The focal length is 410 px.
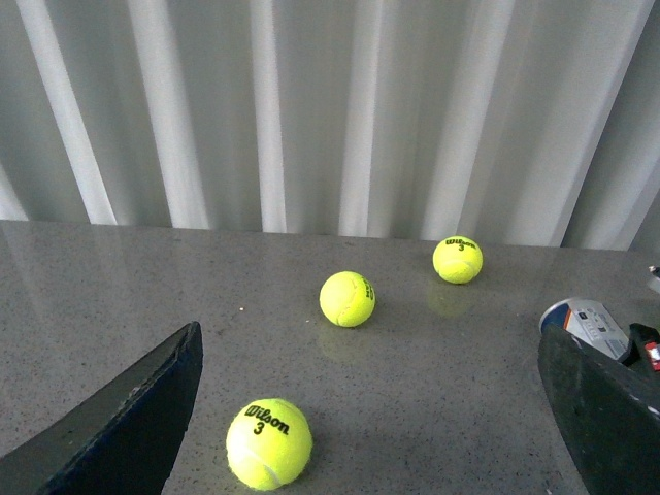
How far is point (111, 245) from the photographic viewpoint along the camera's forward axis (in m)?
0.635

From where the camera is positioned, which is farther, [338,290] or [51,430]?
[338,290]

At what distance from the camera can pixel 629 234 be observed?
71.0cm

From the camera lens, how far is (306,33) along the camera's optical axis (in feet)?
1.805

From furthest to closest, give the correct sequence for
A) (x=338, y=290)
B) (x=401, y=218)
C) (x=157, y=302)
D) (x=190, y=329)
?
(x=401, y=218)
(x=157, y=302)
(x=338, y=290)
(x=190, y=329)

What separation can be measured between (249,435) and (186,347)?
25.1cm

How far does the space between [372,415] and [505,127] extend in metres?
0.471

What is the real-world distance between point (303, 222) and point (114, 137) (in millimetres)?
324

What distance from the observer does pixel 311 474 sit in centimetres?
34.3

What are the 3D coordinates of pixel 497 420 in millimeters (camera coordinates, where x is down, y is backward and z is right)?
(164, -401, 165)

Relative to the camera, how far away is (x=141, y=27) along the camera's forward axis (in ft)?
1.732

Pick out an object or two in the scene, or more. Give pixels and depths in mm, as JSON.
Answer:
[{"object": "tennis can", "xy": [592, 321], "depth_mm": 416}]

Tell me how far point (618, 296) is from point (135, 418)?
704 millimetres

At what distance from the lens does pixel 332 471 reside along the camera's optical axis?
346mm

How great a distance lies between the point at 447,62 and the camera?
57.2cm

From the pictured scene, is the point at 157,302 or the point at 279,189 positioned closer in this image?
the point at 157,302

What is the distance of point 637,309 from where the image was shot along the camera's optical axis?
57.8 cm

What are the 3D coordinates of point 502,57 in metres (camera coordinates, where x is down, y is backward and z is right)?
(-0.265, -0.550, 0.233)
